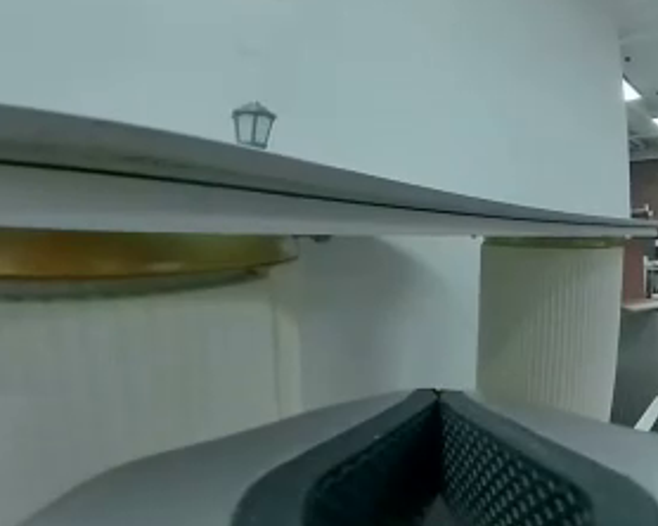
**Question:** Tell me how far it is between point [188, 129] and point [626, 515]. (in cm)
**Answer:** They're about 68.2 cm apart.

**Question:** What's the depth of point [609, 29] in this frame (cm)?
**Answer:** 125.4 cm from the camera.

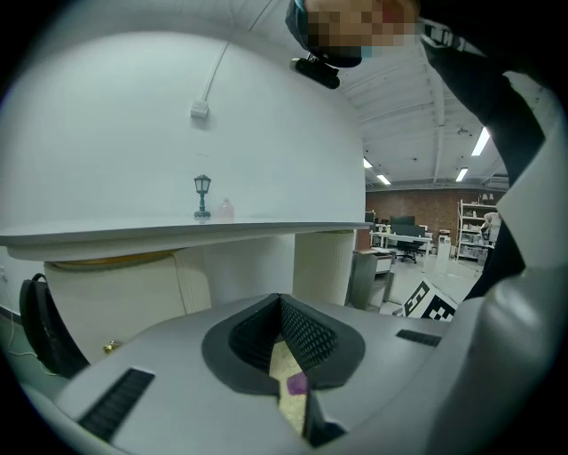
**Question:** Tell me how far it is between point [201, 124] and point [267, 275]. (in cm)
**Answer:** They're about 94.5 cm apart.

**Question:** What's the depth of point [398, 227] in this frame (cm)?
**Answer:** 247.7 cm from the camera.

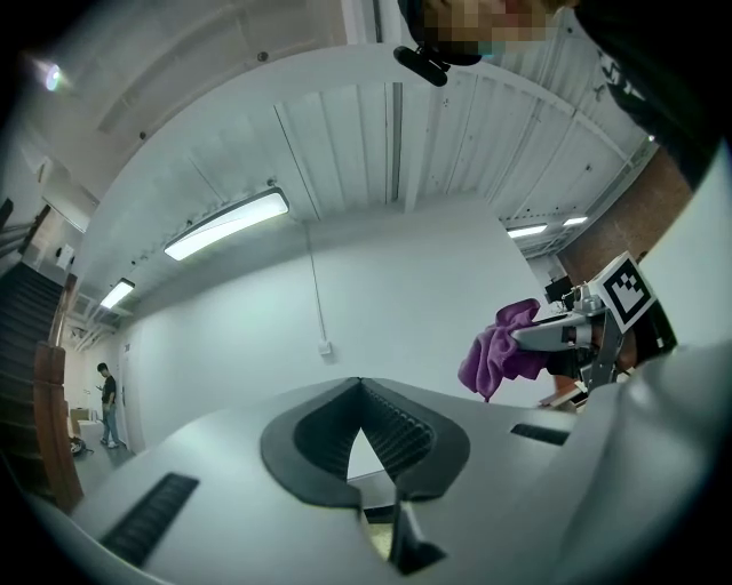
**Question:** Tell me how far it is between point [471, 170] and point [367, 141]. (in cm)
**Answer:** They're about 118.3 cm apart.

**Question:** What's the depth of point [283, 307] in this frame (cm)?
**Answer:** 127.8 cm from the camera.

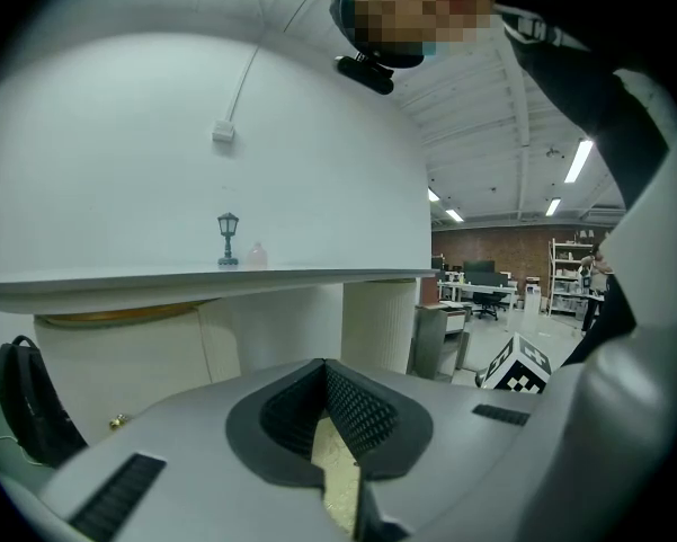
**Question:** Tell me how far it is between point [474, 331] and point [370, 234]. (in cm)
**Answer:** They're about 278.7 cm apart.

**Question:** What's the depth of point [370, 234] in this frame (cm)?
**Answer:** 105.4 cm from the camera.

